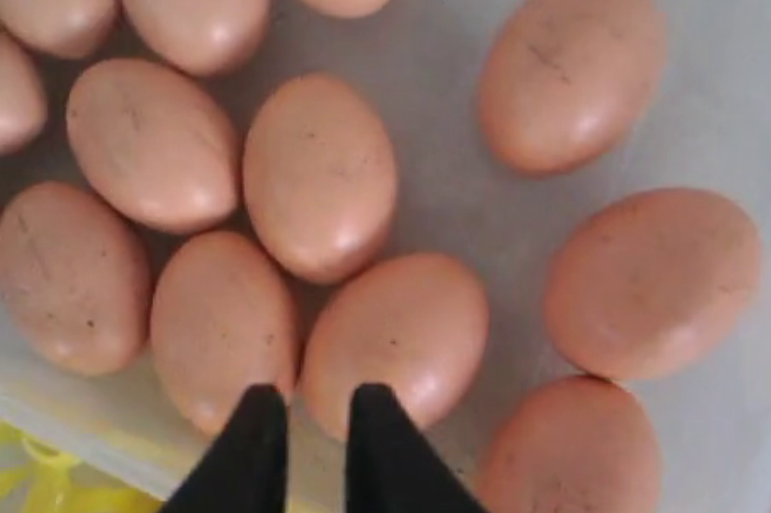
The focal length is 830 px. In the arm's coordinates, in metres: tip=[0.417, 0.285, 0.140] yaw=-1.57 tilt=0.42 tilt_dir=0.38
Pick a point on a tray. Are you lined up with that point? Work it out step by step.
Tray: at (14, 444)
Spot straight below the gripper: (375, 362)
Offset right in the picture ~ -0.104 m
Offset up in the picture ~ -0.029 m
Picture right, in the arm's axes = (cos(yaw), sin(yaw)) = (cos(-1.57), sin(-1.57)) = (0.001, -1.000)
Picture up, in the arm's axes = (-sin(yaw), cos(yaw)) = (1.000, 0.001)
Move = offset right * picture right + offset up * picture up = -0.104 * (0.001, -1.000) + (-0.029) * (1.000, 0.001) = (-0.029, 0.104) m
Goal = tip + move = (0.417, 0.285) + (-0.029, 0.104) = (0.388, 0.389) m
Length of the move = sqrt((-0.029)**2 + 0.104**2) = 0.108 m
Lined up (within 0.02 m)? 0.108 >= 0.02, so no
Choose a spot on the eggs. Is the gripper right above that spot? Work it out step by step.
Eggs: at (320, 177)
Spot straight below the gripper: (375, 362)
Offset right in the picture ~ -0.014 m
Offset up in the picture ~ 0.046 m
Picture right, in the arm's axes = (cos(yaw), sin(yaw)) = (cos(-1.57), sin(-1.57)) = (0.001, -1.000)
Picture up, in the arm's axes = (-sin(yaw), cos(yaw)) = (1.000, 0.001)
Move = offset right * picture right + offset up * picture up = -0.014 * (0.001, -1.000) + 0.046 * (1.000, 0.001) = (0.046, 0.014) m
Goal = tip + move = (0.417, 0.285) + (0.046, 0.014) = (0.463, 0.299) m
Length of the move = sqrt(0.046**2 + 0.014**2) = 0.048 m
Lined up (within 0.02 m)? 0.048 >= 0.02, so no
